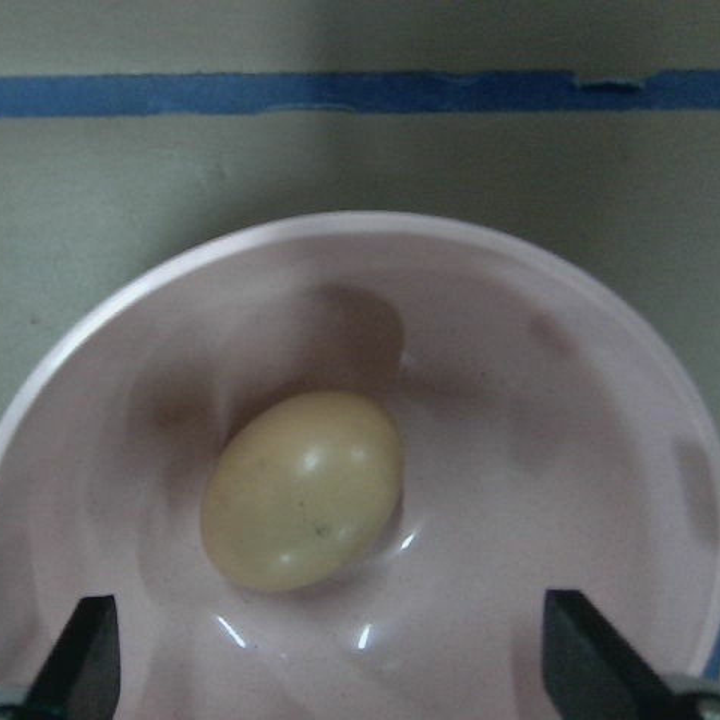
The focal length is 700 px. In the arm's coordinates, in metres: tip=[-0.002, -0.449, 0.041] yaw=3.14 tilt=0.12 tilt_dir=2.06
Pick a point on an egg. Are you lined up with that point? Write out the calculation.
Egg: pixel (302, 486)
Where the gripper would land: (318, 581)
Offset right in the image ≈ -0.004 m
Offset up in the image ≈ 0.026 m
Image right, in the arm's axes = (cos(yaw), sin(yaw)) = (cos(3.14), sin(3.14)) = (-1.000, 0.002)
Image up, in the arm's axes = (-sin(yaw), cos(yaw)) = (-0.002, -1.000)
Move = offset right * image right + offset up * image up = -0.004 * (-1.000, 0.002) + 0.026 * (-0.002, -1.000) = (0.004, -0.026) m
Goal = tip + move = (-0.002, -0.449) + (0.004, -0.026) = (0.002, -0.475) m
Length of the move = sqrt(0.004^2 + (-0.026)^2) = 0.026 m
Lined up (within 0.02 m)? 0.026 >= 0.02, so no
